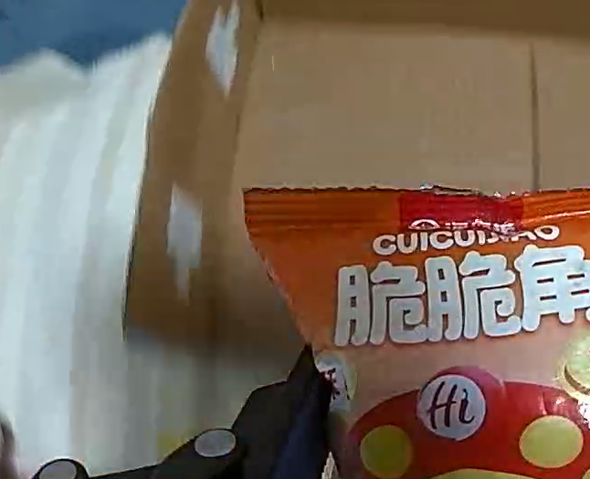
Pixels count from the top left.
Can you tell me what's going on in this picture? A shiny, mostly orange packet with white Chinese lettering is in front of an open cardboard box, with a black gripper part beside it and pale fabric to the left.
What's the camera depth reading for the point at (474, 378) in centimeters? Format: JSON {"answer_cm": 8.5}
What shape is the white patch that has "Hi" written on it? It is round.
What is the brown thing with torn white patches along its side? A cardboard box
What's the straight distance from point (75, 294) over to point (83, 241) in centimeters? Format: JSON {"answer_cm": 3.3}
